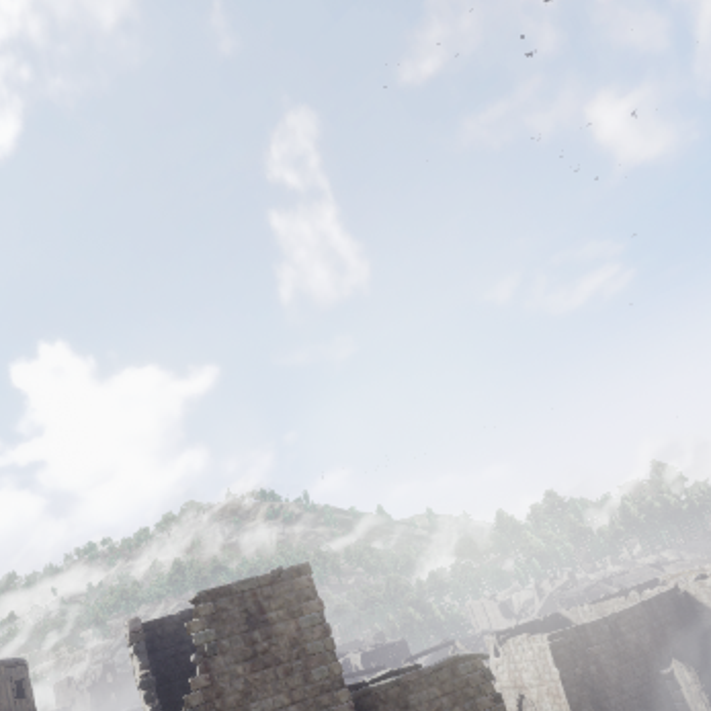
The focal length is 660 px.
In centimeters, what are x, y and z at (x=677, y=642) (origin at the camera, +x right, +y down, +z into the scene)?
(1702, 1563, 3567)

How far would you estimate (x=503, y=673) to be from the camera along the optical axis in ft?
115

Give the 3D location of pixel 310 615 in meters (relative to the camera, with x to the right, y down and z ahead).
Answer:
(-1.55, 8.73, 20.81)

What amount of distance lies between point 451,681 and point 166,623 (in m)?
11.0

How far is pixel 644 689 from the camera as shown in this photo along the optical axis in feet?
110

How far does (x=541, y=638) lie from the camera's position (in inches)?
1285

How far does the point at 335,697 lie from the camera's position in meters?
19.8

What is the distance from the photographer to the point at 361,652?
2415 inches

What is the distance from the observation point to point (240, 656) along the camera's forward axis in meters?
19.4

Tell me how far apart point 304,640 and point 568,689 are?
17.4 metres

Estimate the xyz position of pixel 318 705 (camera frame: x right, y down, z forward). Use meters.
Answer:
(-1.21, 11.21, 19.59)

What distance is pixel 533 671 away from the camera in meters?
33.2

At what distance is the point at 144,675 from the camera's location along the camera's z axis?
69.7 feet

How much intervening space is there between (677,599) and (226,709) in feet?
93.8

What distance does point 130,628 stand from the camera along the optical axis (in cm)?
2220
